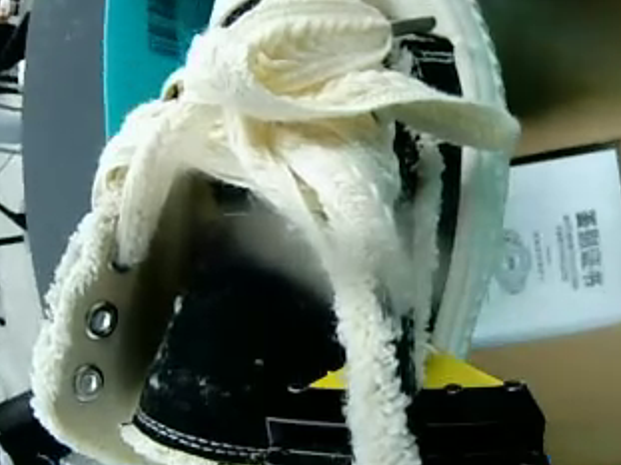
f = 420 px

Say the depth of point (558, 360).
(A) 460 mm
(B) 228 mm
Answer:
B
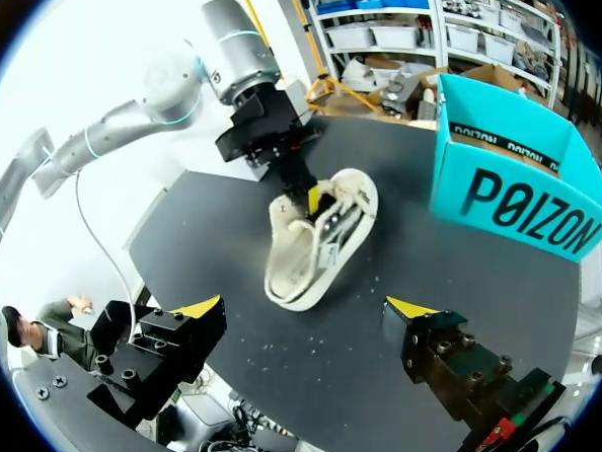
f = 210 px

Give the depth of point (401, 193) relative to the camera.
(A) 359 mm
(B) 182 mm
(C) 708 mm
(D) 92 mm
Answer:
A
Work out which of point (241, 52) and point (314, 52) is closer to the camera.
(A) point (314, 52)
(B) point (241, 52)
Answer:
B
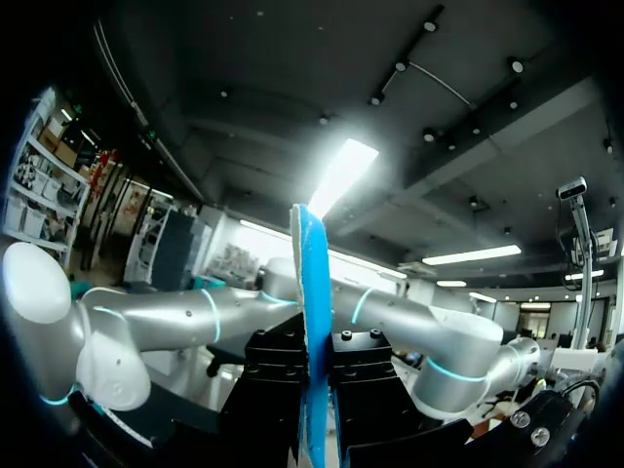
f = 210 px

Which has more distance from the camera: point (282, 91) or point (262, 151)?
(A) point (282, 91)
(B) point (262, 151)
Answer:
B
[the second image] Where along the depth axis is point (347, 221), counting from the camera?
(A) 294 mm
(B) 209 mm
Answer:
A
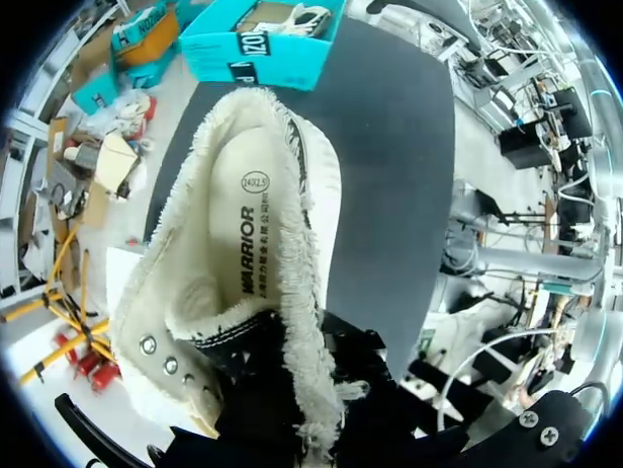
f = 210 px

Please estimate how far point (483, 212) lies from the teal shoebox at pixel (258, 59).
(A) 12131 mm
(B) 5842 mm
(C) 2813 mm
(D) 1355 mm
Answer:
D
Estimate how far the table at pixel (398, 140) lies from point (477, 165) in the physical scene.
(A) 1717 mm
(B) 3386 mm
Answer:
A
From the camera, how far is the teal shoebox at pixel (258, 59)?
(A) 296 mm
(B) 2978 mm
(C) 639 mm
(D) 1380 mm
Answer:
A
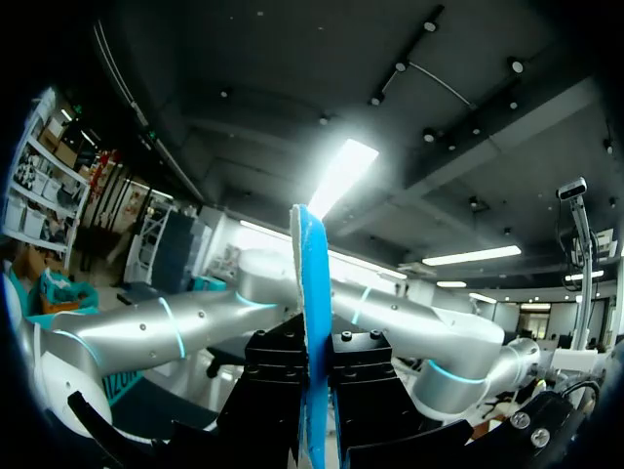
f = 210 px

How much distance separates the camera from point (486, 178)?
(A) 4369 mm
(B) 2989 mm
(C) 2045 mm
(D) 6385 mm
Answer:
C
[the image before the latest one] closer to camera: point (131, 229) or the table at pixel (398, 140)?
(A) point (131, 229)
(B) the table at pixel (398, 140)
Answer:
A
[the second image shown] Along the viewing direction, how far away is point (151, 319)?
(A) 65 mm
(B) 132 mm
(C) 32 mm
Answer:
A
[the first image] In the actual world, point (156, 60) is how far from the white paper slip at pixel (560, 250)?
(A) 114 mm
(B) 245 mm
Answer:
B
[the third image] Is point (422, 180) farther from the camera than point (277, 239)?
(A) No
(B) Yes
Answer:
A
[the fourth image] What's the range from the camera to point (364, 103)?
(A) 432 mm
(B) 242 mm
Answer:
A
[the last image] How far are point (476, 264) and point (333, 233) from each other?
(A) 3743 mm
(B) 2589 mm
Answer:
A
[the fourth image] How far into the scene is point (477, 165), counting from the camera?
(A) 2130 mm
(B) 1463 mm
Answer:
B
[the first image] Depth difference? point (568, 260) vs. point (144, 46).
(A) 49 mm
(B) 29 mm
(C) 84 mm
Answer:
A
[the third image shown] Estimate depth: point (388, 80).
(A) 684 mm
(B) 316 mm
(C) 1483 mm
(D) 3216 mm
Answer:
C
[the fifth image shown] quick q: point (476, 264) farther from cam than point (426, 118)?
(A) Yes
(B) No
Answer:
A
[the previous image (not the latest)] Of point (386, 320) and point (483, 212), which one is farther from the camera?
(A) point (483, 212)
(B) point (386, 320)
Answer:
A
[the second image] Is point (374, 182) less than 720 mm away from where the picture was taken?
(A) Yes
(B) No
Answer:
A
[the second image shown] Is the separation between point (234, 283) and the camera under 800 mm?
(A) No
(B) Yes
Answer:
B
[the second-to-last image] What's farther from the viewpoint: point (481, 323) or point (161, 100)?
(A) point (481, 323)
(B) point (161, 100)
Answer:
A
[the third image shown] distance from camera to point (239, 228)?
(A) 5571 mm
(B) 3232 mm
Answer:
A
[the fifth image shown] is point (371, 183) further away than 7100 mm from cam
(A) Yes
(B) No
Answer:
B
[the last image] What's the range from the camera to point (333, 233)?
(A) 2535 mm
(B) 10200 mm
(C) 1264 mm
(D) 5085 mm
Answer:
D
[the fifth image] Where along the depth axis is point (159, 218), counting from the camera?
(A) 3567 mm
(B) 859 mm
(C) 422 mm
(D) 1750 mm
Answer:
A
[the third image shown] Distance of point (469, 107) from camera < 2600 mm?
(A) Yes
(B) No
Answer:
A
